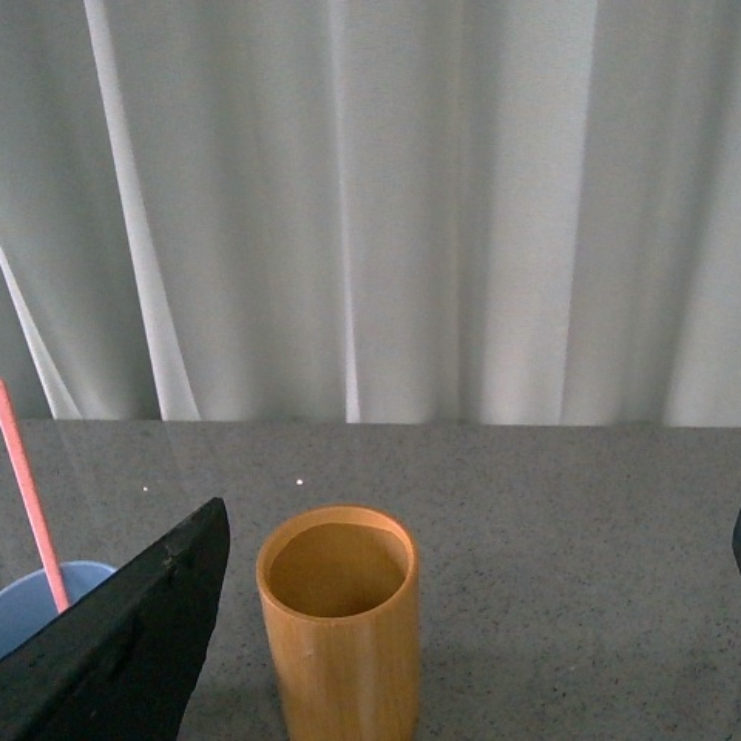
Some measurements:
Question: Could you work out how far sideways the hand must move to line up with the blue cup near <22, 609> in inches? No need to be exact.
Answer: My estimate is 9 in left.

Question: in gripper-cam coordinates, is the blue cup near <22, 609> an up move or a down move?
Answer: Shift down.

Question: How far is the blue cup near <22, 609> beyond where the jaws currently end, along the gripper axis in inches? No need to be exact.
Answer: 6 in from the fingertips.

